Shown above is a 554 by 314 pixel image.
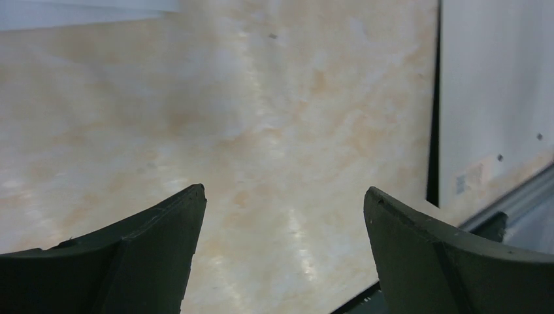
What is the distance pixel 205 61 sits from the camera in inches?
7.22

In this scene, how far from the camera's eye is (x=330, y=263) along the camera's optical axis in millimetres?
312

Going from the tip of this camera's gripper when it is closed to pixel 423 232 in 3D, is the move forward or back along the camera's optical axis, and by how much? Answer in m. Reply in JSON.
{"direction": "back", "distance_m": 0.063}

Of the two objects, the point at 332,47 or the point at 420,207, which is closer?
the point at 332,47

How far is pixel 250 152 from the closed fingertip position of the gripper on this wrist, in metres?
0.079

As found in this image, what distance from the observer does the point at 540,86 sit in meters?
0.374

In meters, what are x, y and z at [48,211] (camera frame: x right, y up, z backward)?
(-0.146, -0.034, -0.174)

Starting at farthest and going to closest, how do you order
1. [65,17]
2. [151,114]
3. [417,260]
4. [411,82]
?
[411,82]
[151,114]
[65,17]
[417,260]

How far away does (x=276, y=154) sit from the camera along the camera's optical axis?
0.232 metres

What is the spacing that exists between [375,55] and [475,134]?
19.8 centimetres

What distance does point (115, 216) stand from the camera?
19.3 centimetres

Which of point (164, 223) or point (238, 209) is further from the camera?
point (238, 209)

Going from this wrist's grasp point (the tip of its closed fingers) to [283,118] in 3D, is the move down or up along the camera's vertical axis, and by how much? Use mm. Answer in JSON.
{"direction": "up", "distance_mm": 49}

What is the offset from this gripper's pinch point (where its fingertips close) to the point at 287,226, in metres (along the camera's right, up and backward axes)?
(0.005, -0.045, -0.115)

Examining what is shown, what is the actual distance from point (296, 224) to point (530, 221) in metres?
0.515

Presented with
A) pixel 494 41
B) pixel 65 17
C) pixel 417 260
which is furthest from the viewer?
pixel 494 41

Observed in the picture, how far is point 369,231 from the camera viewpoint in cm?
13.9

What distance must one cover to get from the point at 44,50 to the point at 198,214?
0.119 m

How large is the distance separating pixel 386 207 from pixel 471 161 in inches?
12.29

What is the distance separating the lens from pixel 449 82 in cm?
29.2

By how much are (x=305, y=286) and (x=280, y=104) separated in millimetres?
204

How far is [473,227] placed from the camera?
423mm

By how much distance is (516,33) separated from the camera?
0.313m

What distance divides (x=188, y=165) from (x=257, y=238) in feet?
0.313

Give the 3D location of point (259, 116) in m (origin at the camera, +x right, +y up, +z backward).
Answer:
(-0.017, 0.030, -0.213)

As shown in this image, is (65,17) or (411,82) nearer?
(65,17)

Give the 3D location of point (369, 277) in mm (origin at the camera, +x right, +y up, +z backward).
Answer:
(111, -152, -355)
